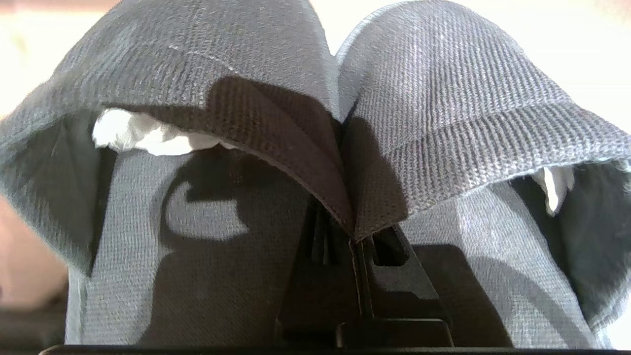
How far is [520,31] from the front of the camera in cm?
40.7

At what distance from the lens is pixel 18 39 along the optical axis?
43.2cm

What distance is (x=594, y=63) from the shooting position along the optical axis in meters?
0.42

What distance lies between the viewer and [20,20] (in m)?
0.42

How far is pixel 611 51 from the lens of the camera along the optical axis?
0.41 m

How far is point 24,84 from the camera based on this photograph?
44.9 centimetres

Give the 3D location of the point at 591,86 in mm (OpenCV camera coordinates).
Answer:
(367, -122, 424)

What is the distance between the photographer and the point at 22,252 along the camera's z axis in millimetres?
515

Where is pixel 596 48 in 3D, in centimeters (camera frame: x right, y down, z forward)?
(36.1, -16.7, 41.0)

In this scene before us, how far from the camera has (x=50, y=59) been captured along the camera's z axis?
17.25 inches

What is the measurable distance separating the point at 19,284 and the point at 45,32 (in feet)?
1.35
